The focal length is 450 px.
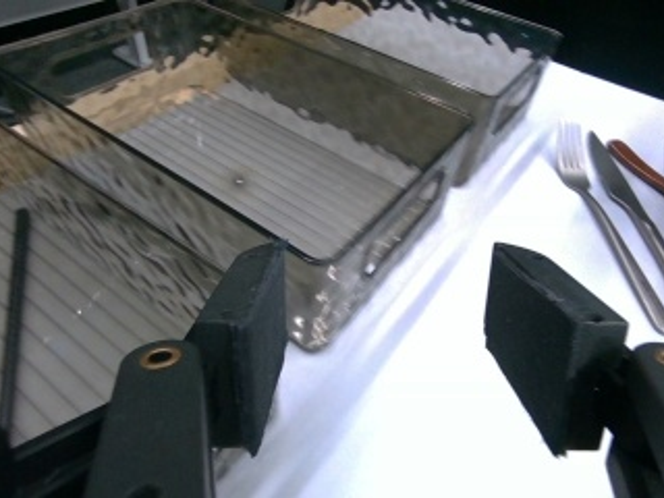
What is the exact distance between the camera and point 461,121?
27.2cm

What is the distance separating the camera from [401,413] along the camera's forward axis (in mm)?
224

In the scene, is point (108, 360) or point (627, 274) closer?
point (108, 360)

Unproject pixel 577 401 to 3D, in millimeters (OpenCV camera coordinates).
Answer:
(40, 25, 71)

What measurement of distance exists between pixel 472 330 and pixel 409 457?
8.3 centimetres

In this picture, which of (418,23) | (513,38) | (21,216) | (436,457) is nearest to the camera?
(436,457)

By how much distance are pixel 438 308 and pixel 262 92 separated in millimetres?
246

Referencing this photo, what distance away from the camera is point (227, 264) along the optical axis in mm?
231

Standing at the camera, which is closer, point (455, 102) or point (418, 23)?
point (455, 102)

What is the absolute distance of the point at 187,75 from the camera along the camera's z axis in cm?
39.5

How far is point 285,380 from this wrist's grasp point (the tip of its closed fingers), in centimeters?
13.8

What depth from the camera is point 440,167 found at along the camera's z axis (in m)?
0.252

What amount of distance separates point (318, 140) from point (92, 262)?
18.7 centimetres

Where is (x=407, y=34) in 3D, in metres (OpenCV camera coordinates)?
(0.078, -0.219, 0.455)

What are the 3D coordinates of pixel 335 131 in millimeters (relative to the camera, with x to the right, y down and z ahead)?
(3, -91, 352)

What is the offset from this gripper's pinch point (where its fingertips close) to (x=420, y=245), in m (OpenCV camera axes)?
(0.045, -0.010, 0.186)

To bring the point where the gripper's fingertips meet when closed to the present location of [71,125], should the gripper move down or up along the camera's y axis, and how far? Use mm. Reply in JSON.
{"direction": "up", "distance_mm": 74}

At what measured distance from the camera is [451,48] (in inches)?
17.11

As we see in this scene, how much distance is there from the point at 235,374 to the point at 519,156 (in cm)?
36.1

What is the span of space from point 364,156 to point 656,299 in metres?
0.220

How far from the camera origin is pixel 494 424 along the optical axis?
0.223 metres

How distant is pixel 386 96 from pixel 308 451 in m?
0.221

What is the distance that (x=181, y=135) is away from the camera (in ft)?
1.185

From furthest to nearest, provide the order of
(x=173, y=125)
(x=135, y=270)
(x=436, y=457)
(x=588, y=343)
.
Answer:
(x=173, y=125) → (x=135, y=270) → (x=436, y=457) → (x=588, y=343)

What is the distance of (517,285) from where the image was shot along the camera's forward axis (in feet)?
0.277

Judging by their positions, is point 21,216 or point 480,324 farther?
point 21,216

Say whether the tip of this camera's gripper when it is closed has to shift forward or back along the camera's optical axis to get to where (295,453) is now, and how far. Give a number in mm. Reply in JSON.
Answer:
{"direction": "forward", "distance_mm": 96}
